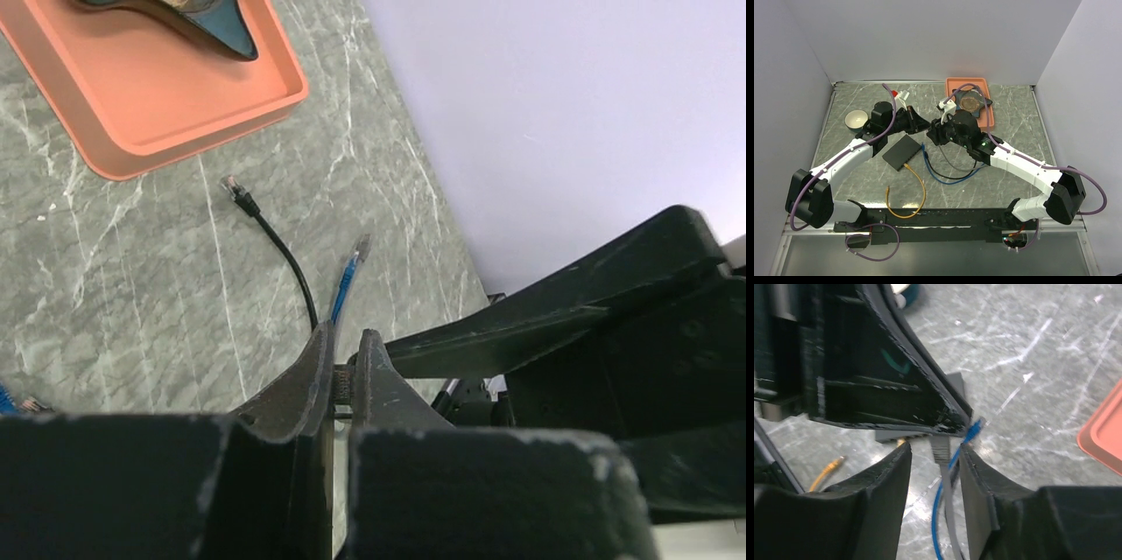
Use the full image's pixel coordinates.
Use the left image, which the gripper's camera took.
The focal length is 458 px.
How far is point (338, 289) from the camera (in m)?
0.490
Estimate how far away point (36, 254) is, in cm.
28.4
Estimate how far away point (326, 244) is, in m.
0.490
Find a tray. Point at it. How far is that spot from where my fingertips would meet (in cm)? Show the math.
Where the fingertips would meet: at (352, 337), depth ~ 14.9 cm
Tray: at (152, 105), depth ~ 35.2 cm
Ahead = object depth - fingertip depth = 35.2 - 14.9 = 20.3 cm
Right of the fingertips ~ -16.5 cm
Down from the fingertips ~ -15.6 cm
Straight-line distance = sqrt(ahead**2 + right**2 + down**2) = sqrt(20.3**2 + (-16.5)**2 + (-15.6)**2) = 30.5 cm
